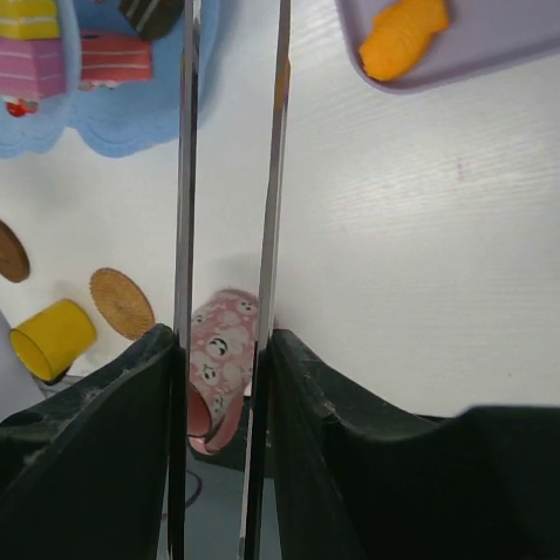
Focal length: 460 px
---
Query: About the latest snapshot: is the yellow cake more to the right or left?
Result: left
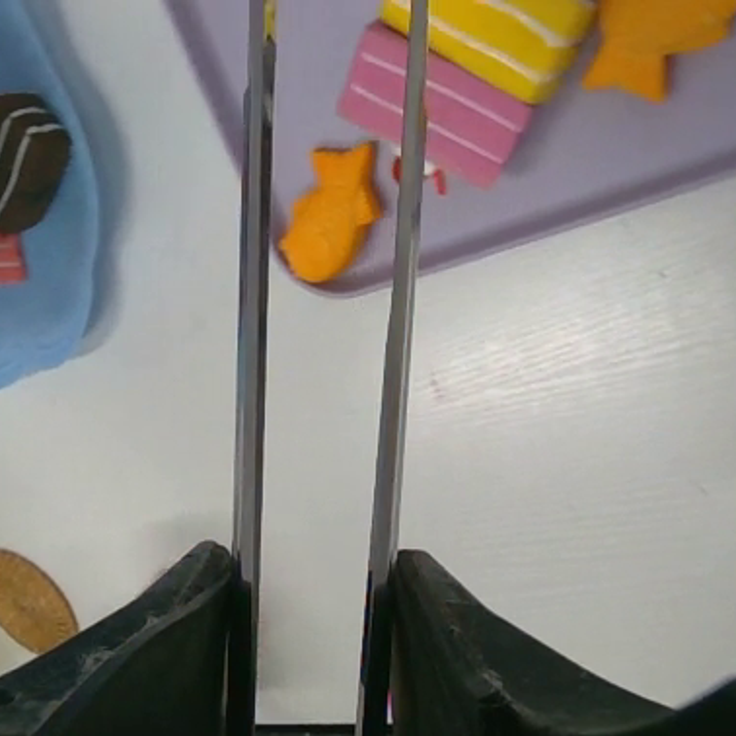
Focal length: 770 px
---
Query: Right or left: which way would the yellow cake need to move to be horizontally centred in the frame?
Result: left
